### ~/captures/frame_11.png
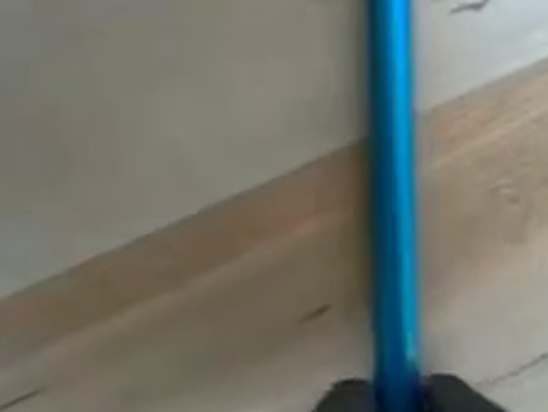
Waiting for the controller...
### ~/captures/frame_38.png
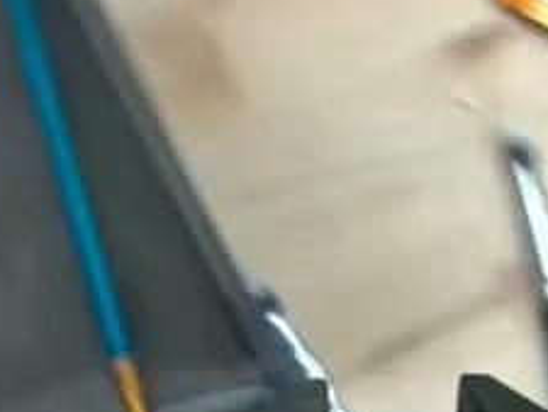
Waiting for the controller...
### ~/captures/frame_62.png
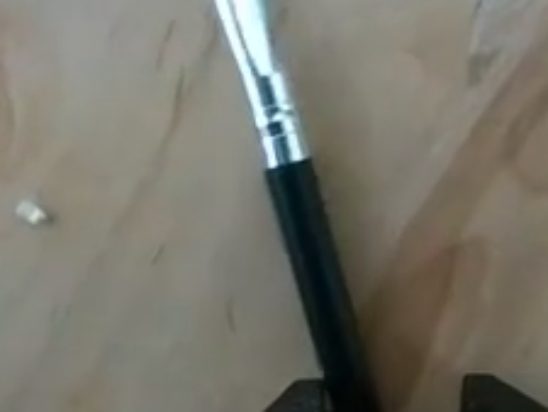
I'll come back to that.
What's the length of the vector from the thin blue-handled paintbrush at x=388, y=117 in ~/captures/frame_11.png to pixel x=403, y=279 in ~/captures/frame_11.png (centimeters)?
Approximately 2.0 cm.
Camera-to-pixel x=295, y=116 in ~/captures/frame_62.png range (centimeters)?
Approximately 10.0 cm.
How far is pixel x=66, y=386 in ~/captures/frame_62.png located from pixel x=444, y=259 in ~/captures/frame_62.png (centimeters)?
Approximately 5.4 cm.
